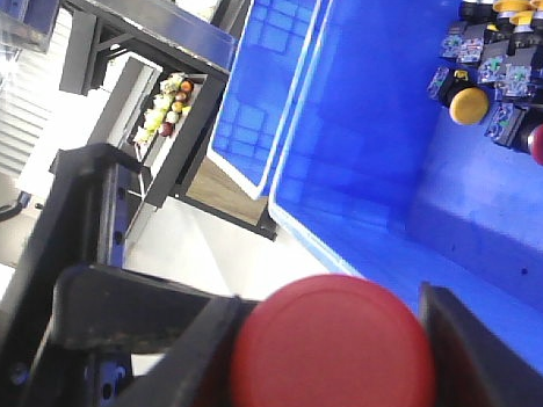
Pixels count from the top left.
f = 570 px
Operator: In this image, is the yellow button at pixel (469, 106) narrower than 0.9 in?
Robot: nope
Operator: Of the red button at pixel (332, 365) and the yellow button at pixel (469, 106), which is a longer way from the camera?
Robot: the yellow button
